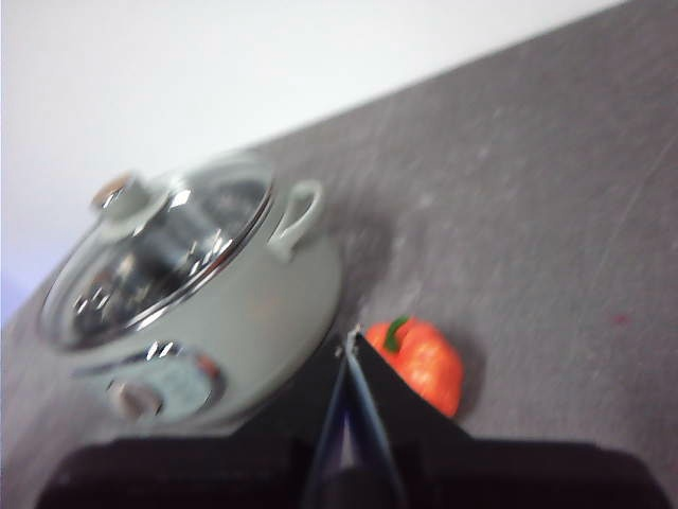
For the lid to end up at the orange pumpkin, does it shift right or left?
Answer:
right
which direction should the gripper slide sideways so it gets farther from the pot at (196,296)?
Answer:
right
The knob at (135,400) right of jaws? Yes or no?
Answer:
no
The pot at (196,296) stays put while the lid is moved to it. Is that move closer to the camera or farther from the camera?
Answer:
closer
